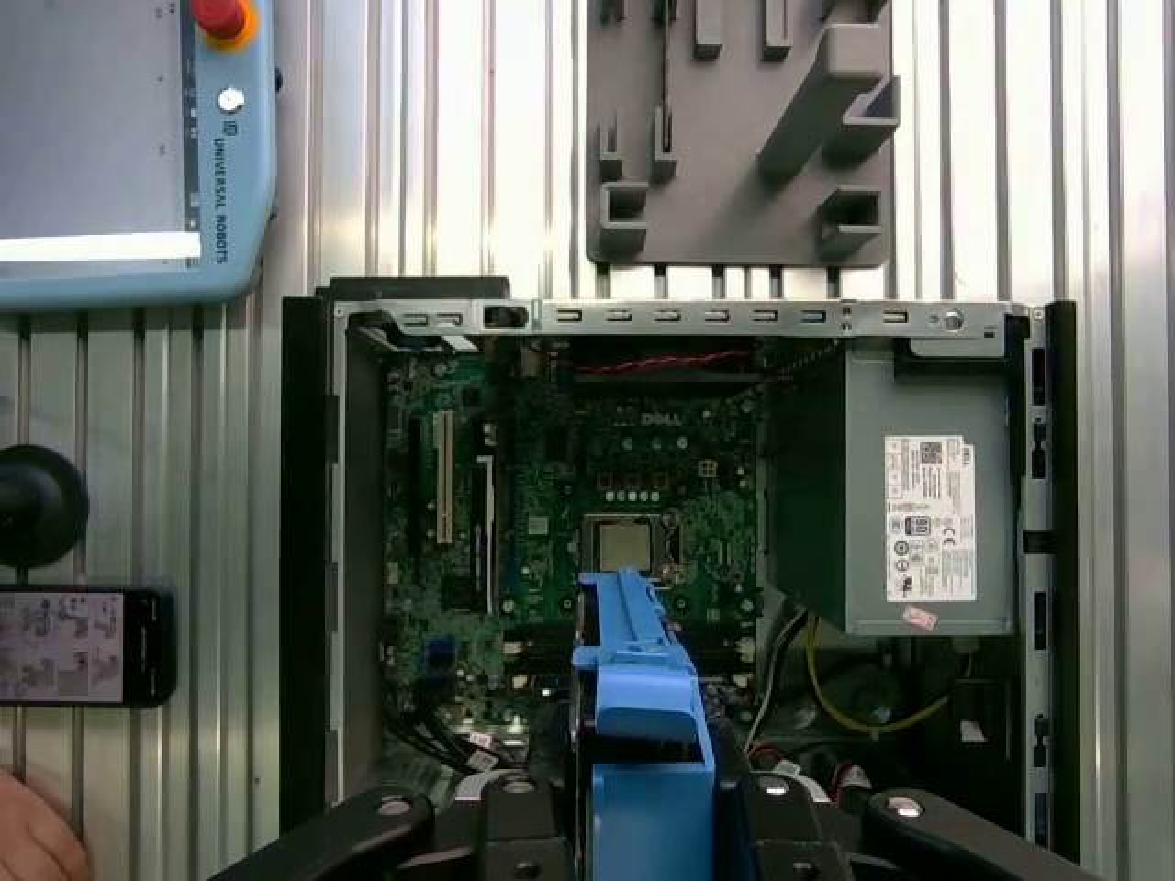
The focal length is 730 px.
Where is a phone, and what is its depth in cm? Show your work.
Position in the image: (96, 646)
Endpoints: (86, 706), (89, 590)
Span in the image = sqrt((89 - 86)^2 + (706 - 590)^2) = 116 px
True span ≈ 7.7 cm
Depth = focal length * true span / span in the image = 730 * 7.7 / 116 = 48.5 cm
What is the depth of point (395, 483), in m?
0.47
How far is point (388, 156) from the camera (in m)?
0.49
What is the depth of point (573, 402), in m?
0.48
